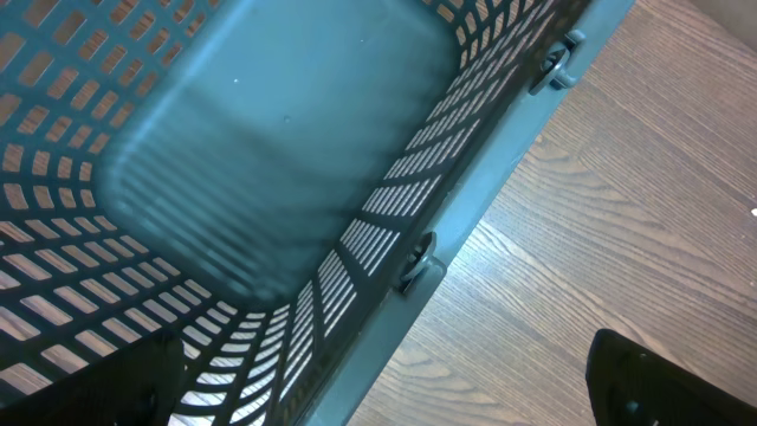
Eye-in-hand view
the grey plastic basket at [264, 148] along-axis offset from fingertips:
33.0 centimetres
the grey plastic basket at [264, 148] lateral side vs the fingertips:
left
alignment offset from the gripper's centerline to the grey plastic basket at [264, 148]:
left: 12.5 centimetres, down: 4.6 centimetres
